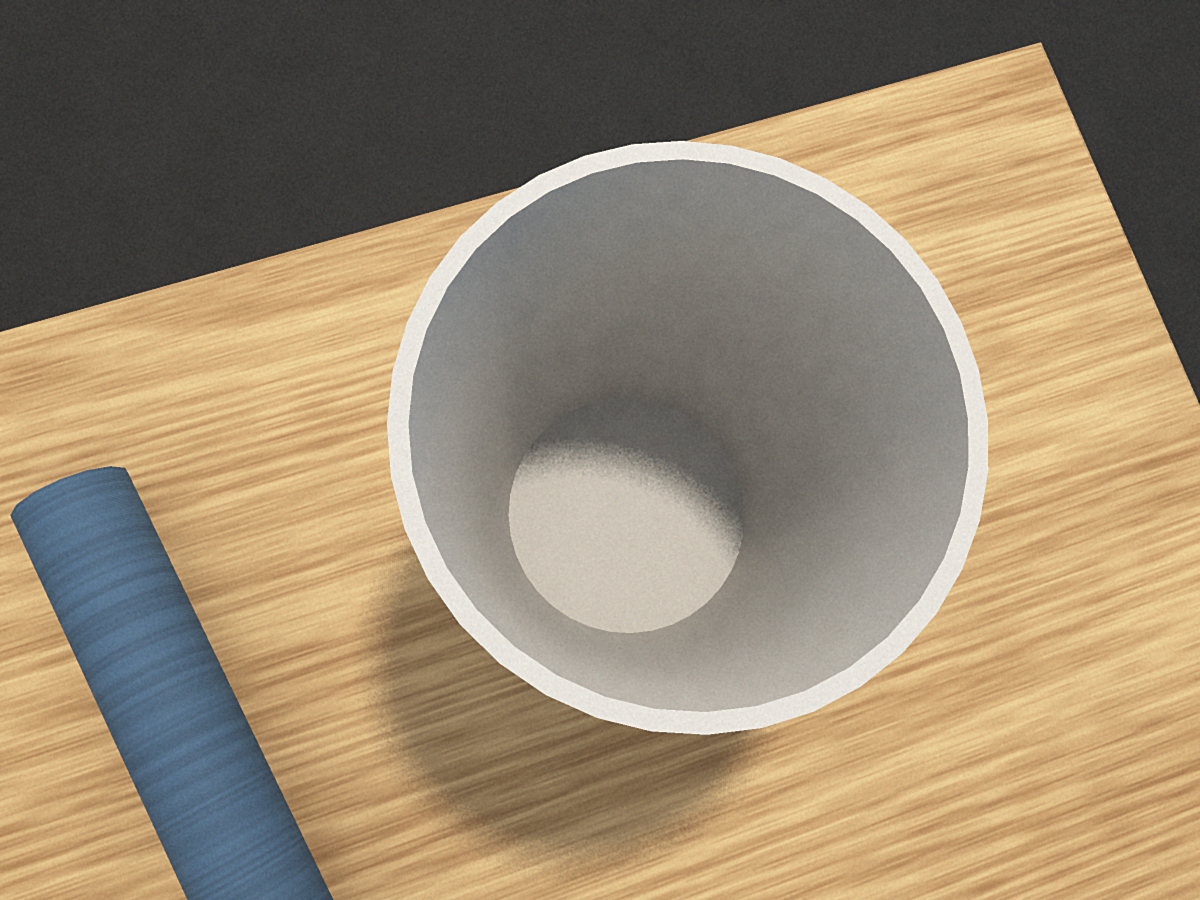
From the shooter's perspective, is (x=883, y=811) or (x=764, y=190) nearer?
(x=764, y=190)

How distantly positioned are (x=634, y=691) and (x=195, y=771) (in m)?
0.105

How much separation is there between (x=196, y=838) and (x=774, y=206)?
16.2 cm

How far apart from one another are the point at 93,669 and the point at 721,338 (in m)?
0.144

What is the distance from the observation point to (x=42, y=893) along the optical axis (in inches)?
9.05

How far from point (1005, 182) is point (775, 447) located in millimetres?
109

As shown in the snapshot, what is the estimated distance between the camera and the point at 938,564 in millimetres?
154

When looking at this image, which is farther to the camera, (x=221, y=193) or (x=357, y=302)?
(x=221, y=193)

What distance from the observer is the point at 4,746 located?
23.5 centimetres

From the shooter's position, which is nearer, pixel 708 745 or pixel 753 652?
pixel 753 652

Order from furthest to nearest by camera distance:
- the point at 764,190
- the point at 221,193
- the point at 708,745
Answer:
the point at 221,193 → the point at 708,745 → the point at 764,190

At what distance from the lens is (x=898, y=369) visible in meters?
0.175

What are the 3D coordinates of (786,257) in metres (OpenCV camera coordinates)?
(0.032, -0.033, 0.181)

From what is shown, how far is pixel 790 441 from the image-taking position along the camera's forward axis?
221mm

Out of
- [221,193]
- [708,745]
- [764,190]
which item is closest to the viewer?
[764,190]

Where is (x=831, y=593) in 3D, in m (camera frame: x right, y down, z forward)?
(0.040, 0.025, 0.184)

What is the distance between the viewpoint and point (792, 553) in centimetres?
21.6

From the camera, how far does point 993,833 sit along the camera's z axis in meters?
0.247

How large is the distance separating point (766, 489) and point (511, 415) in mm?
60

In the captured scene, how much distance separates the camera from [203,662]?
0.732 feet

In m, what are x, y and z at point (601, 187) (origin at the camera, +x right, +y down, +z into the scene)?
(0.000, -0.041, 0.166)

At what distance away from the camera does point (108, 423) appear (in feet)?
0.821

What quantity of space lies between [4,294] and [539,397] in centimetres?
116.3
